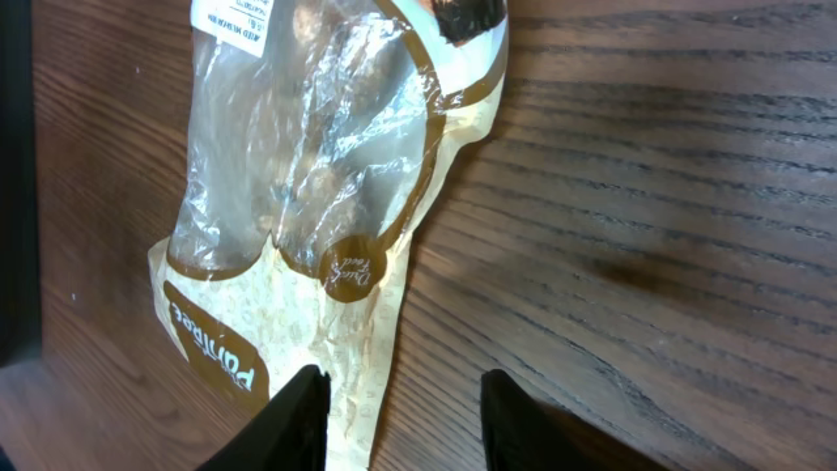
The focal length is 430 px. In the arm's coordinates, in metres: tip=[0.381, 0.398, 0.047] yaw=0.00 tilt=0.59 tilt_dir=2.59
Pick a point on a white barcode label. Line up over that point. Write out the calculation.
White barcode label: at (233, 20)
Where the gripper would land: (493, 321)
Error right in the image ~ -0.082 m
Error up in the image ~ 0.099 m
Image right, in the arm's axes = (cos(yaw), sin(yaw)) = (cos(0.00), sin(0.00)) = (1.000, 0.000)
Image up, in the arm's axes = (-sin(yaw), cos(yaw)) = (0.000, 1.000)
Move = error right * image right + error up * image up = -0.082 * (1.000, 0.000) + 0.099 * (0.000, 1.000) = (-0.082, 0.099) m
New position = tip + move = (0.381, 0.398) + (-0.082, 0.099) = (0.299, 0.497) m
Distance to move = sqrt((-0.082)**2 + 0.099**2) = 0.129 m
Lined up before moving (within 0.02 m)? 0.129 >= 0.02, so no
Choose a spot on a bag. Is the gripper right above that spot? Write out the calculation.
Bag: at (347, 93)
Where the gripper would land: (493, 321)
Error right in the image ~ -0.038 m
Error up in the image ~ 0.072 m
Image right, in the arm's axes = (cos(yaw), sin(yaw)) = (cos(0.00), sin(0.00)) = (1.000, 0.000)
Image up, in the arm's axes = (-sin(yaw), cos(yaw)) = (0.000, 1.000)
Move = error right * image right + error up * image up = -0.038 * (1.000, 0.000) + 0.072 * (0.000, 1.000) = (-0.038, 0.072) m
New position = tip + move = (0.381, 0.398) + (-0.038, 0.072) = (0.343, 0.470) m
Distance to move = sqrt((-0.038)**2 + 0.072**2) = 0.081 m
Lined up (within 0.02 m)? 0.081 >= 0.02, so no
